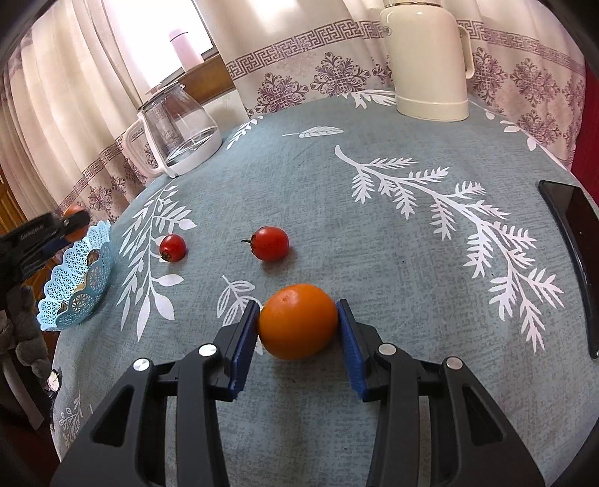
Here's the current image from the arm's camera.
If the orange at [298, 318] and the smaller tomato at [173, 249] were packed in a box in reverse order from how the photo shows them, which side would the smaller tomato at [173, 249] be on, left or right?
Right.
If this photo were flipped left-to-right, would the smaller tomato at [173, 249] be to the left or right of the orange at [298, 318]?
Right.
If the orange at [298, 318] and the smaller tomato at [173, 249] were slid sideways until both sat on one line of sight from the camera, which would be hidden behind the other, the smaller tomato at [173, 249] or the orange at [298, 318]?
The smaller tomato.
